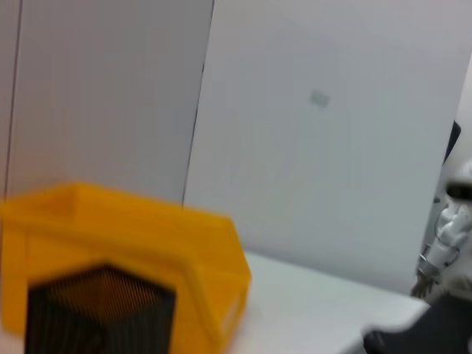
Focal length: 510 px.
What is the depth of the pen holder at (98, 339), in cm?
33.9
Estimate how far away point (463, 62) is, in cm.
76.0
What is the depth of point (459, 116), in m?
2.43
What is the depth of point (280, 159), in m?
0.83
